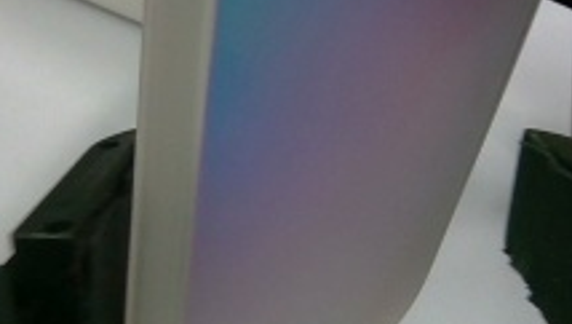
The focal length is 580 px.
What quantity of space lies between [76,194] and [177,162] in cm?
2.3

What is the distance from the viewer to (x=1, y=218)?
9.35 inches

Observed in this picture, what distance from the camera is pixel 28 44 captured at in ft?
1.000

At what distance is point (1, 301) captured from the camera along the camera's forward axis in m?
0.062

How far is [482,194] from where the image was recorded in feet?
0.997

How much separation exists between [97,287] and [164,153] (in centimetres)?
2.2

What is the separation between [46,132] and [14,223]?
0.167 feet

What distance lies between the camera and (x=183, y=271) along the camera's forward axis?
0.227 ft

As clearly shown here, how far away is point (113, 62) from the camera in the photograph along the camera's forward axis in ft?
1.016

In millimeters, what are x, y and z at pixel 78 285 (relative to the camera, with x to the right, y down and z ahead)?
(-24, 15, 69)

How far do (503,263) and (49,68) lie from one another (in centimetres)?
24.6

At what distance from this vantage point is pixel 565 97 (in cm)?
37.7

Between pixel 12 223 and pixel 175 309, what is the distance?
0.193 meters

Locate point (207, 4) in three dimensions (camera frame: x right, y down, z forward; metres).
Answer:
(-0.008, -0.017, 0.062)

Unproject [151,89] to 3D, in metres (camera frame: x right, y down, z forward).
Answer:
(-0.014, -0.008, 0.060)

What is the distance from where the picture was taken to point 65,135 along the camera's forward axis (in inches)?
10.70

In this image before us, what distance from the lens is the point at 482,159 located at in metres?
0.321

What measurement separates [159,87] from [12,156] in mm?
227
